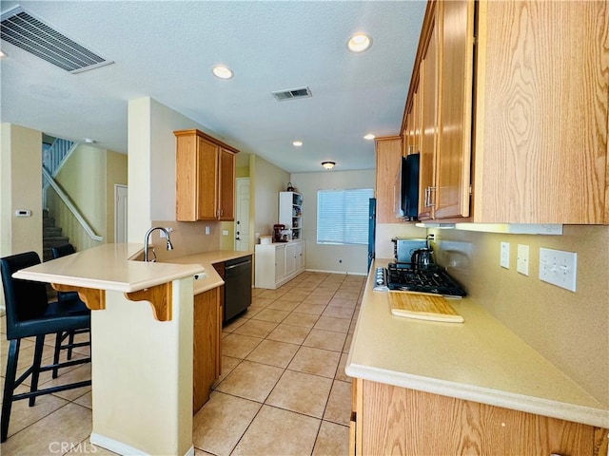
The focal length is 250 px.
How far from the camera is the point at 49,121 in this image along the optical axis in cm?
326

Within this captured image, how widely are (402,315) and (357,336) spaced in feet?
1.13

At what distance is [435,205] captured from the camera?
1.08 meters

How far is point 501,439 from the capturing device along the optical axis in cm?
69

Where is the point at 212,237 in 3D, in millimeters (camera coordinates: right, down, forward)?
(-1374, 150, 3682)

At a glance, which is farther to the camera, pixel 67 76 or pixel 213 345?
pixel 67 76

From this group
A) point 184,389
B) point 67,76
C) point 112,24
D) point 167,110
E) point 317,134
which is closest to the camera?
point 184,389

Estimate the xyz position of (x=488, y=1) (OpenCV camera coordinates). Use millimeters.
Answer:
(496, -612, 663)

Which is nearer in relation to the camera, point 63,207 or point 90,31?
point 90,31

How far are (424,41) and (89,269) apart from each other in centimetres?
212

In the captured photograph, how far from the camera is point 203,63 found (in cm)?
201

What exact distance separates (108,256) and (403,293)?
2012mm

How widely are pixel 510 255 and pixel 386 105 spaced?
7.39 feet

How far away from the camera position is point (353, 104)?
108 inches

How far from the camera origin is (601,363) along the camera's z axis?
617 millimetres

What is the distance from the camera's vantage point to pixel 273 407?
1.77m

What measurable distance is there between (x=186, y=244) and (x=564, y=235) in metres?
3.32

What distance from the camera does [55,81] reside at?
2.32 m

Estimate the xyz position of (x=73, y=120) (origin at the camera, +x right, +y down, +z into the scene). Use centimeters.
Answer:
(-304, -142, 324)

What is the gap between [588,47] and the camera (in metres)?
0.61

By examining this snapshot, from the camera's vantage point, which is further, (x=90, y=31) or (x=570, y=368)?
(x=90, y=31)

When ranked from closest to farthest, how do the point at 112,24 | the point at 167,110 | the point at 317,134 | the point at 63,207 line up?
the point at 112,24 < the point at 167,110 < the point at 317,134 < the point at 63,207

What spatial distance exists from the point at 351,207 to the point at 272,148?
8.74 ft
